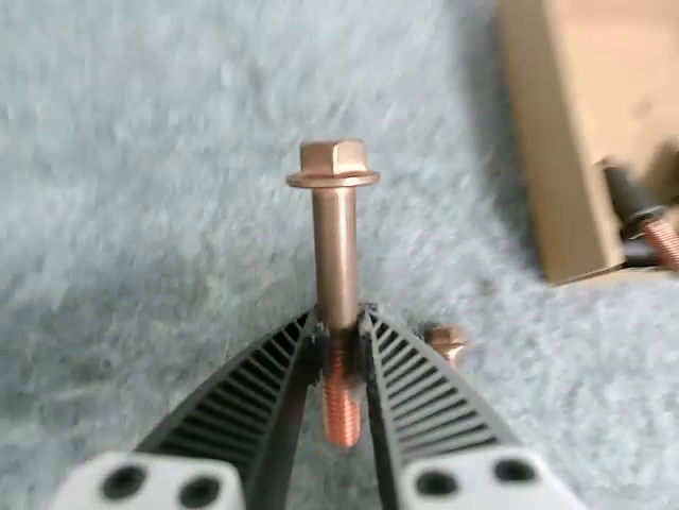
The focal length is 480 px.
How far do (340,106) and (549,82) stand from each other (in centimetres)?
10.7

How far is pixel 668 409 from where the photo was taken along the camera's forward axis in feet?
0.780

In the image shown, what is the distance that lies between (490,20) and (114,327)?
0.268m

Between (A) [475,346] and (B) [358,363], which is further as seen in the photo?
(A) [475,346]

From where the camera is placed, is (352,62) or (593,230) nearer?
(593,230)

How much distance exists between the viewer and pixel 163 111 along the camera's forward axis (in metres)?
0.215

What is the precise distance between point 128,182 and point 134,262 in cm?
3.6

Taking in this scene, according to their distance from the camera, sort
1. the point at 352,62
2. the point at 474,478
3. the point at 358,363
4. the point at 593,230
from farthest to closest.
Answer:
the point at 352,62, the point at 593,230, the point at 358,363, the point at 474,478

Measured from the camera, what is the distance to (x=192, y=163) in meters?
0.211

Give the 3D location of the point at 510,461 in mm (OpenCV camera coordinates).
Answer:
(27, 33, 76)

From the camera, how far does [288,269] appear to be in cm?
20.7

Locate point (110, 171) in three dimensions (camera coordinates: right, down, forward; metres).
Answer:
(-0.095, -0.035, 0.200)

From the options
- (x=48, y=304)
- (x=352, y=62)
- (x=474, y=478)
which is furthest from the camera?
(x=352, y=62)

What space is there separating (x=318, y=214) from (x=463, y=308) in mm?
125

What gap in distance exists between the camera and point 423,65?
0.872 ft

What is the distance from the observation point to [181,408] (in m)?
0.095

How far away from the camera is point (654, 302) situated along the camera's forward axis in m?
0.258

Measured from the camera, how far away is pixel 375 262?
220 mm

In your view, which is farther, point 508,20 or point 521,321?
point 508,20

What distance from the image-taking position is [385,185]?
0.770 feet

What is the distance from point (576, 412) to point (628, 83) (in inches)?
8.35

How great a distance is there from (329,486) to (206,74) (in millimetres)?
188

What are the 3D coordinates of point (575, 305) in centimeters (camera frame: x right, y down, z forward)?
(11.9, 2.5, 24.2)
